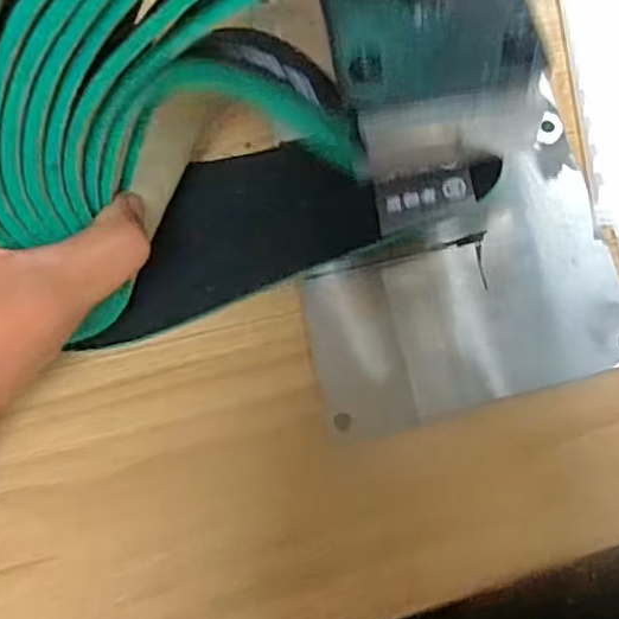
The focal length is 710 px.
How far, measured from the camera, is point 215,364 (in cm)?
32.7

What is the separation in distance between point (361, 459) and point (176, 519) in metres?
0.074

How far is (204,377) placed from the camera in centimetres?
32.6

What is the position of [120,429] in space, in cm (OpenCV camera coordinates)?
(-7.3, 4.5, 32.5)

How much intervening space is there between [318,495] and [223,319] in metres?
0.086

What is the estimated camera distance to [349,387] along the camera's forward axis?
1.024ft

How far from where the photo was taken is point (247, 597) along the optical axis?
0.302 meters

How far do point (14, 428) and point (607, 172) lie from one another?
0.282 meters

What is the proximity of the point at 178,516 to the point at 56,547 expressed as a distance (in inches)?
1.79

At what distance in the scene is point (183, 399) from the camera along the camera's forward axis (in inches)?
12.80

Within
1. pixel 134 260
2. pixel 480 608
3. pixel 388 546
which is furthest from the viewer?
pixel 480 608

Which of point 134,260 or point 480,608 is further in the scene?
point 480,608

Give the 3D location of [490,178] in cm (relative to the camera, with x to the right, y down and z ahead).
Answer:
(8.1, -5.9, 30.4)

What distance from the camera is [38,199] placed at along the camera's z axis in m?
0.231

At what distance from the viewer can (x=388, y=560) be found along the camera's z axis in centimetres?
29.5

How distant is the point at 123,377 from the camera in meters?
0.331

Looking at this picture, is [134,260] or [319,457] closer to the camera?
[134,260]

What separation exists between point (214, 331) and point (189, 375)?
0.81 inches

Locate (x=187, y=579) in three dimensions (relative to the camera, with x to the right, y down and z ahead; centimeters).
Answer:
(-4.1, 9.8, 30.6)

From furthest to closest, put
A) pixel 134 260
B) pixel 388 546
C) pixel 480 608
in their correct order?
pixel 480 608, pixel 388 546, pixel 134 260

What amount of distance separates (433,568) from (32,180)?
200 mm

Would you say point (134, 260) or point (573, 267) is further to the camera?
point (573, 267)

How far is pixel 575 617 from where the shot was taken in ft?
1.616
